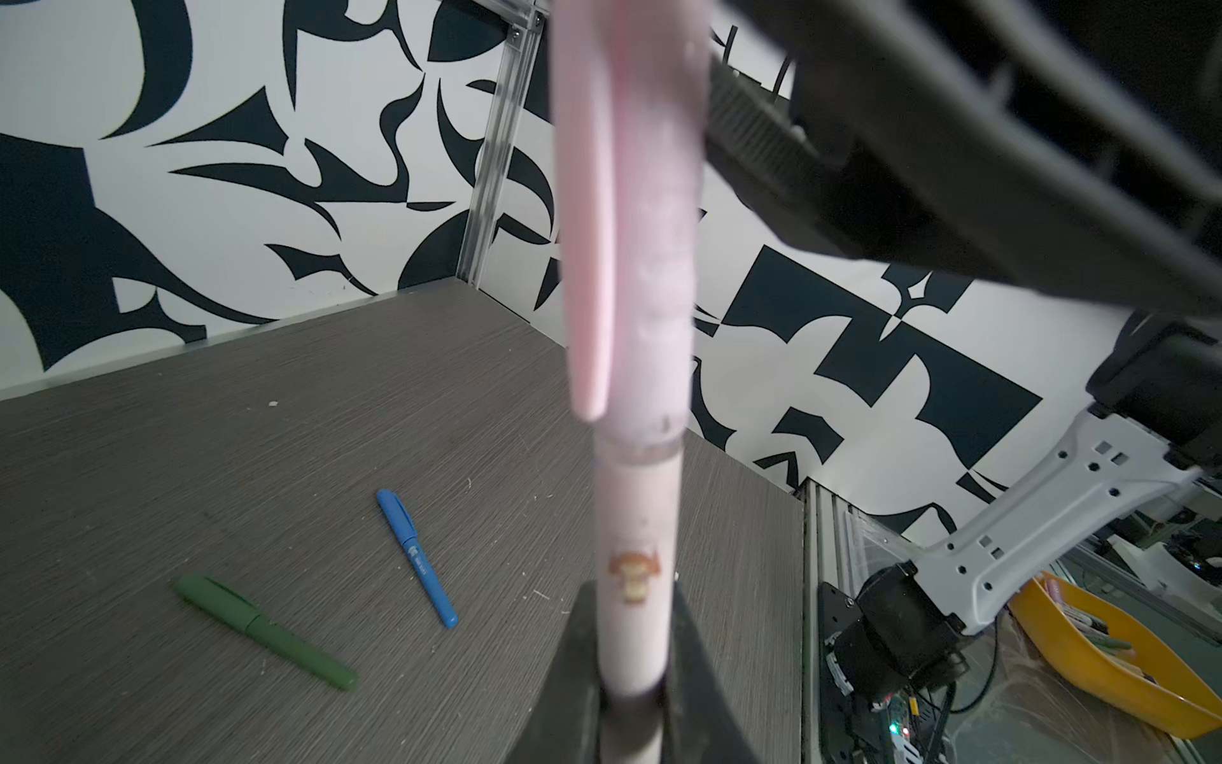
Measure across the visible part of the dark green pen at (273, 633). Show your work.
Physical span ≈ 13.9 cm
Opposite edges: (179, 577), (356, 683)
Span in pixels = sqrt((356 - 179)^2 + (683 - 577)^2) = 206 px
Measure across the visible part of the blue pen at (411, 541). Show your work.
Physical span ≈ 13.7 cm
Opposite edges: (383, 489), (456, 625)
Span in pixels = sqrt((456 - 383)^2 + (625 - 489)^2) = 154 px
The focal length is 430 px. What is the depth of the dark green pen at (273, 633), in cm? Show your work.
Depth = focal length * physical span / span in pixels = 430 * 13.9 / 206 = 29.0 cm
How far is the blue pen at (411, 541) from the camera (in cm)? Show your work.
Depth = focal length * physical span / span in pixels = 430 * 13.7 / 154 = 38.3 cm
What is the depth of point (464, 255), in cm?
82.4
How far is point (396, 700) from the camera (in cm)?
29.8
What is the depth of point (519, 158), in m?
0.750
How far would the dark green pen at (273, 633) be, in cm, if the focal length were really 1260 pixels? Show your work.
Depth = focal length * physical span / span in pixels = 1260 * 13.9 / 206 = 85.0 cm
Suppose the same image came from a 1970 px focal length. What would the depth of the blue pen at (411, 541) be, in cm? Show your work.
Depth = focal length * physical span / span in pixels = 1970 * 13.7 / 154 = 175.3 cm
